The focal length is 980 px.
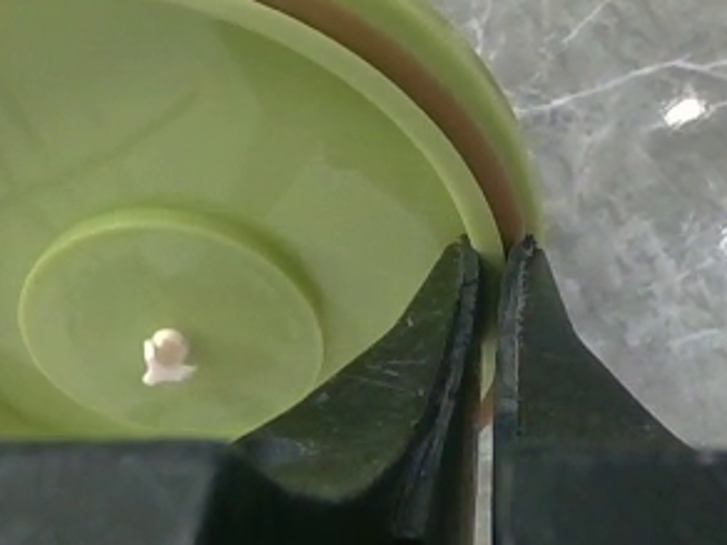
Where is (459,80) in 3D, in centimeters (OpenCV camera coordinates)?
(1.3, -2.5, 12.8)

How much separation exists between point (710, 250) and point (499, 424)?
383mm

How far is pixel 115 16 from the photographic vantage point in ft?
0.426

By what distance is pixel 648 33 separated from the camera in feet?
1.537

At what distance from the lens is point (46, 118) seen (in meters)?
0.143

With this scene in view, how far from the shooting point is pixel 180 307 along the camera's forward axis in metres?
0.157

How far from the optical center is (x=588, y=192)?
0.485 metres

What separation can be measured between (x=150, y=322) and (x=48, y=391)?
0.030 m

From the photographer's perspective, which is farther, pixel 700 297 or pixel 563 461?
pixel 700 297

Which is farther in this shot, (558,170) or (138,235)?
(558,170)

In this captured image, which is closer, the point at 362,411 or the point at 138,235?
the point at 362,411

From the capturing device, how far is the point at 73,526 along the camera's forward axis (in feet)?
0.117

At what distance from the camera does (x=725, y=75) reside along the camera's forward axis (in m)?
0.437

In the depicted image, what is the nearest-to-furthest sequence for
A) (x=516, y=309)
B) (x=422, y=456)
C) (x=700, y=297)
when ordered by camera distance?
(x=422, y=456)
(x=516, y=309)
(x=700, y=297)

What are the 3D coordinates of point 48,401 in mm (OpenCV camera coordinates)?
(-52, 21, 181)

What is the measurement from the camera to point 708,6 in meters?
0.446

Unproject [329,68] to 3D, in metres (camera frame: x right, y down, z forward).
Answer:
(-0.004, -0.025, 0.122)

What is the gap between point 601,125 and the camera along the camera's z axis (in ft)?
1.587

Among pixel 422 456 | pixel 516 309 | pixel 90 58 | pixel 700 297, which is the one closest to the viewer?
pixel 422 456

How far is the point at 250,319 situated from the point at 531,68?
15.53 inches

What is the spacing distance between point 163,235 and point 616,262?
0.357 meters

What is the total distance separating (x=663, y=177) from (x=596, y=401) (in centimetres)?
39.4

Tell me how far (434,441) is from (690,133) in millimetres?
403
